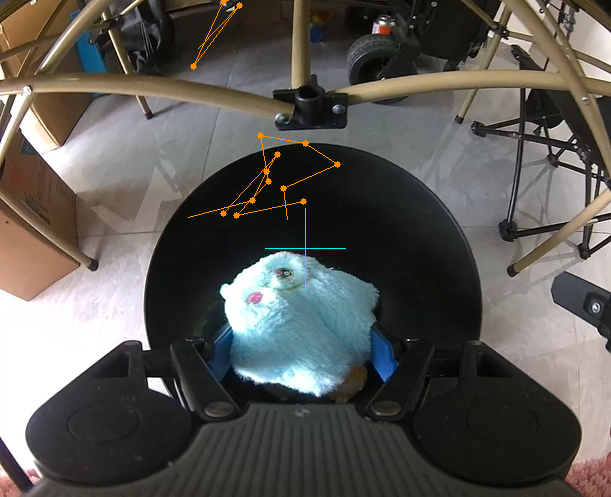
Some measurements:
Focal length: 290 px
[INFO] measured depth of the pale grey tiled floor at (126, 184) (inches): 21
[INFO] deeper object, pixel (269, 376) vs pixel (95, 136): pixel (95, 136)
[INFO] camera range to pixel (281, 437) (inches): 2
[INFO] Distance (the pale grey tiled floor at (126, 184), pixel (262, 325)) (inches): 23
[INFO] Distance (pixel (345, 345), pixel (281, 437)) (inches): 3
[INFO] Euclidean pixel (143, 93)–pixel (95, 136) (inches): 28
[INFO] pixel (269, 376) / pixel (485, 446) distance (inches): 4
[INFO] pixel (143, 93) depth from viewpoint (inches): 5
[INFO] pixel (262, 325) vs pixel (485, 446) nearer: pixel (485, 446)
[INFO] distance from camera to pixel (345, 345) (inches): 5
